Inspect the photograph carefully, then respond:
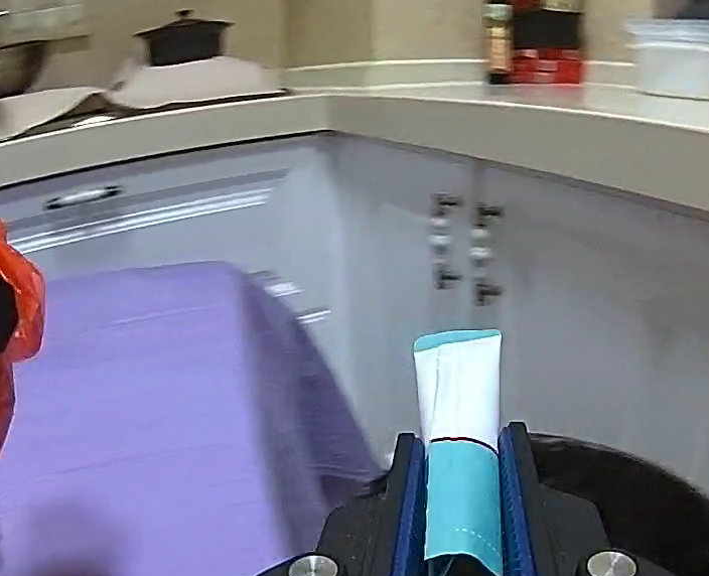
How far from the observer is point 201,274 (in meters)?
0.54

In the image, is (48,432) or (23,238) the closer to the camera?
(48,432)

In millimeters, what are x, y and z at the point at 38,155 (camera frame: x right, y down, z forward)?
(-473, -192, 816)

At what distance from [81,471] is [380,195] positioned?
697 millimetres

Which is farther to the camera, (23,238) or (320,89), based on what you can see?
(320,89)

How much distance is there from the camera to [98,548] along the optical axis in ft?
0.73

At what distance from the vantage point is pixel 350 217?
3.346 feet

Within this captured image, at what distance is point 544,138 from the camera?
52.9 centimetres

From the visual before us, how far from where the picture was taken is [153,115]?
87.6cm

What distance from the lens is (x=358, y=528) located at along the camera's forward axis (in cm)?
8.9

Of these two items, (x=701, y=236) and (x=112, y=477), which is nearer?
(x=112, y=477)

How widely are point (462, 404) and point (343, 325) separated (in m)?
1.02

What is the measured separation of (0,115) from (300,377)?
0.69 metres

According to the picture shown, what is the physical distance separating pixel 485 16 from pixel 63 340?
40.57 inches

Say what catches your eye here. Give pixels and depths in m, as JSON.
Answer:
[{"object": "black-lined bin", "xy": [663, 498], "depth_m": 0.396}, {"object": "flattened white-and-teal tube", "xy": [458, 418], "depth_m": 0.121}]

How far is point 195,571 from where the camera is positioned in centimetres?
21.1

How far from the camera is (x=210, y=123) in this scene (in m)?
0.92

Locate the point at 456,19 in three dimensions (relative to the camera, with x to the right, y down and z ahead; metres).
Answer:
(0.184, -0.524, 1.114)
